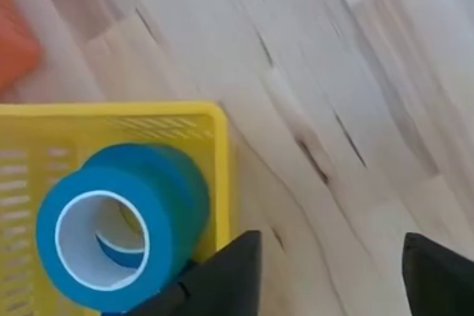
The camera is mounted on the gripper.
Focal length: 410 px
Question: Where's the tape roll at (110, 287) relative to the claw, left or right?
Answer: left

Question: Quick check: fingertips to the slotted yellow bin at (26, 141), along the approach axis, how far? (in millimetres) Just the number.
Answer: 82

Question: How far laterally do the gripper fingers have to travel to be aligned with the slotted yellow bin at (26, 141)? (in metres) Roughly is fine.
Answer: left by 0.13

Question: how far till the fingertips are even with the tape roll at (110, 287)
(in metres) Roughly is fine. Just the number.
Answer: 0.04

